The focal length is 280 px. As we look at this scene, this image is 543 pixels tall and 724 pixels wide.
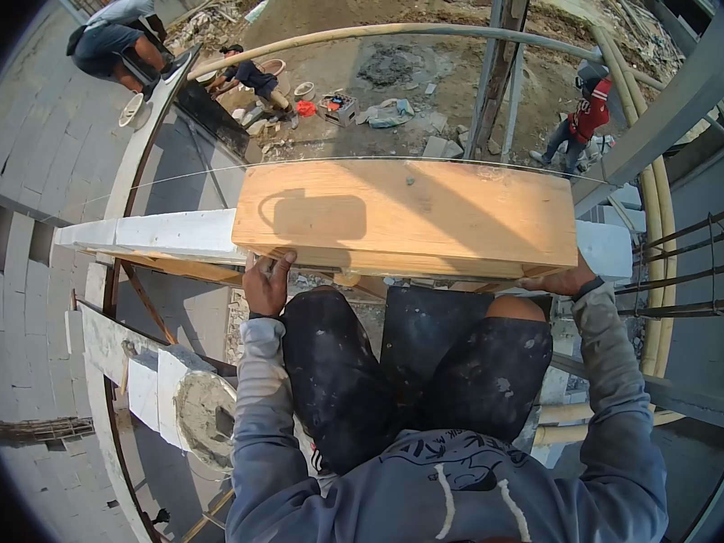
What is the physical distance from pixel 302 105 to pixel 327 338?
3652 millimetres

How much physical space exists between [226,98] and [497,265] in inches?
217.22

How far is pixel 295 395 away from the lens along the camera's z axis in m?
0.41

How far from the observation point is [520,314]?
33.5 cm

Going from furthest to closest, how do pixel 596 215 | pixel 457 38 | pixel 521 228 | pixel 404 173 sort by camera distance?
1. pixel 457 38
2. pixel 596 215
3. pixel 404 173
4. pixel 521 228

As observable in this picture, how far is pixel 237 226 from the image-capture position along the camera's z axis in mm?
336

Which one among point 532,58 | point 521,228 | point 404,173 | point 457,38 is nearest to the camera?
point 521,228

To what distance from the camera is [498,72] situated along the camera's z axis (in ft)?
3.72

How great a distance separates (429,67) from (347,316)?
4200mm

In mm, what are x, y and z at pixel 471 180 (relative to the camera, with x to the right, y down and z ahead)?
(122, -103, 284)

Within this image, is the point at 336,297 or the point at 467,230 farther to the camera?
the point at 336,297

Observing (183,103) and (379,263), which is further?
(183,103)

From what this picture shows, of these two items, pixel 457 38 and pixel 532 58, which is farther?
pixel 457 38

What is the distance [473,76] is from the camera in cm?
288.1

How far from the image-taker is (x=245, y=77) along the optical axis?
86.12 inches

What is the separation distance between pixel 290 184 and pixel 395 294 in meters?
0.51

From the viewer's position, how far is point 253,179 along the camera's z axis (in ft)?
1.11

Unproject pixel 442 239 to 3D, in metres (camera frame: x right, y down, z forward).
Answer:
(0.084, -0.034, 0.282)

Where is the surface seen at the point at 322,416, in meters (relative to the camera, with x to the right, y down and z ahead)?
(-0.062, 0.218, 0.376)

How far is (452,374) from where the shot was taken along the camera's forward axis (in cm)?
39.8

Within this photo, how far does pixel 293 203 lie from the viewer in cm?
32.2

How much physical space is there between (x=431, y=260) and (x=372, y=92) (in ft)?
12.21

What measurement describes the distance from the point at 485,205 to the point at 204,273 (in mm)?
1927
